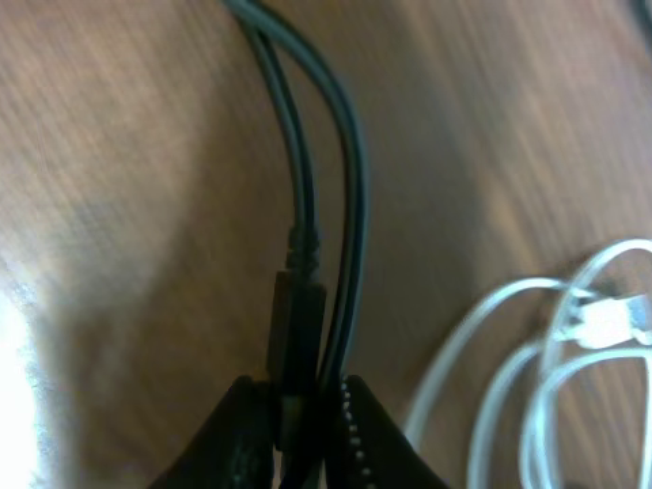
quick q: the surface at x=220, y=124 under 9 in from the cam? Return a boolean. true
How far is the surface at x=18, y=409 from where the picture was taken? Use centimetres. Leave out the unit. 8.6
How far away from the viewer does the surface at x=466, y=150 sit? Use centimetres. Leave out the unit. 13.6
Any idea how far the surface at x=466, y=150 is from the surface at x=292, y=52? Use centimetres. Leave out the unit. 6.0
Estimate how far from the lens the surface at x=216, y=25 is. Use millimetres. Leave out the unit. 102
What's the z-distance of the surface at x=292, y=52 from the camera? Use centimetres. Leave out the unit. 11.0
